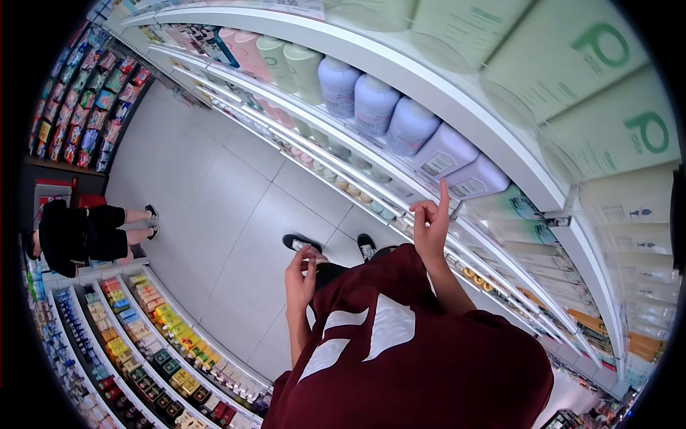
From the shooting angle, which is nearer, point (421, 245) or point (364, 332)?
point (364, 332)

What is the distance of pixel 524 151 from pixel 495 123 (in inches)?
1.49

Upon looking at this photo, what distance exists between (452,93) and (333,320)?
1.227 ft

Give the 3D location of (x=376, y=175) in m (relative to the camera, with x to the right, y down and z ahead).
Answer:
(0.076, -0.146, 0.717)

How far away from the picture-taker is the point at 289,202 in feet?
4.891

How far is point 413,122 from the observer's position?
0.313 meters

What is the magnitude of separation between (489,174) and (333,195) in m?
1.258

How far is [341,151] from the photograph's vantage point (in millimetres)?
693

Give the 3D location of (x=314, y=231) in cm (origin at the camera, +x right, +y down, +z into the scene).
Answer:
(-26.2, 8.4, 147.4)

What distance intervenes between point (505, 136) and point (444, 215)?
9.67 inches

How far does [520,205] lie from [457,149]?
140 mm

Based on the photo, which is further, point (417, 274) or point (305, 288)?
point (417, 274)

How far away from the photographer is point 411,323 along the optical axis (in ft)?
0.875

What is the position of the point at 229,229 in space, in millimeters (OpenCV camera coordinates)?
(-918, 76, 1439)

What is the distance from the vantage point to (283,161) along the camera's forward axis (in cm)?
150.8

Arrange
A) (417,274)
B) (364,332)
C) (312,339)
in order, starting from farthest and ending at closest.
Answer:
(417,274)
(312,339)
(364,332)

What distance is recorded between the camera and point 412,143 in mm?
369

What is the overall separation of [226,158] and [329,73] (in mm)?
1493

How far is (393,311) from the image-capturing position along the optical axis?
0.303m

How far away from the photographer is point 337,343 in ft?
0.933

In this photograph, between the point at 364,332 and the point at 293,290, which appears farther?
the point at 293,290

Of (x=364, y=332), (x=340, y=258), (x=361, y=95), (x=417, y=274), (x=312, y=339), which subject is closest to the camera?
(x=364, y=332)

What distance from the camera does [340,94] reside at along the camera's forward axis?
35.7 centimetres
